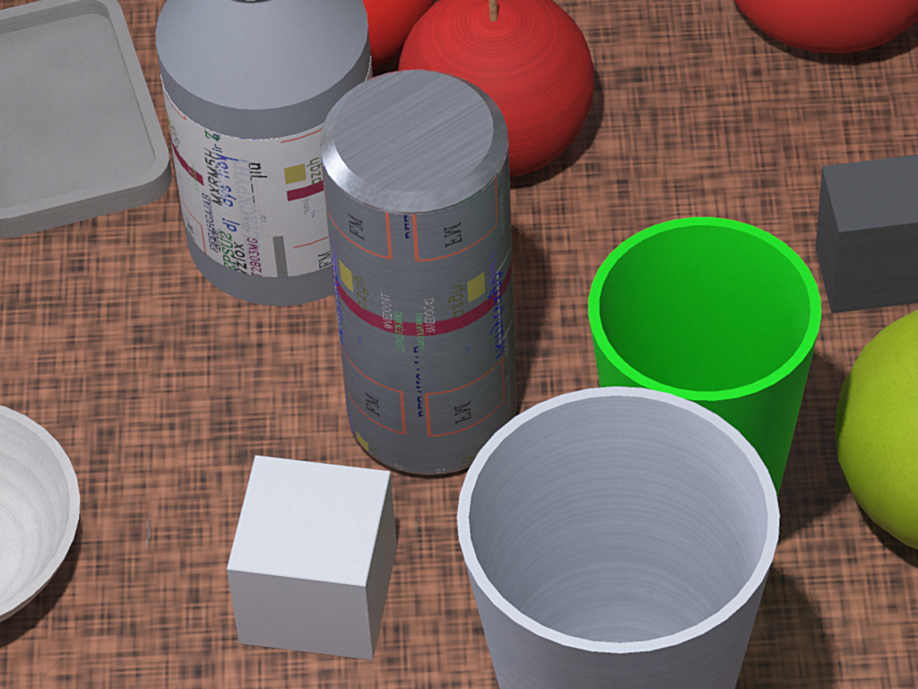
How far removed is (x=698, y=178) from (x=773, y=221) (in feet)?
0.098

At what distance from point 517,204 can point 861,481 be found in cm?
17.6

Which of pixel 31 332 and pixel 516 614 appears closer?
pixel 516 614

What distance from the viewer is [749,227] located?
0.943 meters

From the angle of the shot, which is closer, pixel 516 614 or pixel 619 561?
pixel 516 614

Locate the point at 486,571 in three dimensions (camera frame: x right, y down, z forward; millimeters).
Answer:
(7, 62, 903)

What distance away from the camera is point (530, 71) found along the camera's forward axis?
104.9cm

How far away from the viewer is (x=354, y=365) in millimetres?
990

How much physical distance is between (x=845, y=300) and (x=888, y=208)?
0.125 ft

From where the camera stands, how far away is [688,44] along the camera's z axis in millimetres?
1126

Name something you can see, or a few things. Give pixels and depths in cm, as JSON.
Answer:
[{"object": "cube", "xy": [313, 557], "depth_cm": 95.5}]

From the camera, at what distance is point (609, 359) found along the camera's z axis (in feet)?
3.005

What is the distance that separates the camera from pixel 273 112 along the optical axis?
0.989m

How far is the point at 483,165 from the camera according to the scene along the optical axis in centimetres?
92.1

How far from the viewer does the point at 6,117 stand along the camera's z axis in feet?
3.648

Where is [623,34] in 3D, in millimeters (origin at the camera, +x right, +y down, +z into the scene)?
(56, -105, 1129)

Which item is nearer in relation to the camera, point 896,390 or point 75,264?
point 896,390

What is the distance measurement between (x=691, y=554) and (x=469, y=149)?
13.0cm
